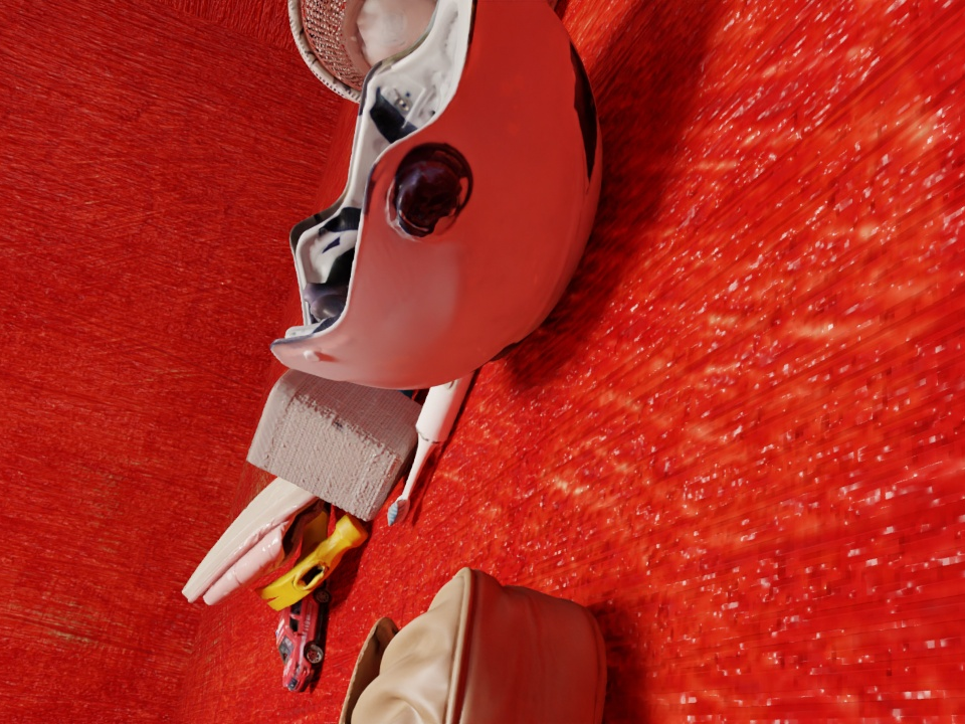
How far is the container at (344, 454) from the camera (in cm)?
75.0
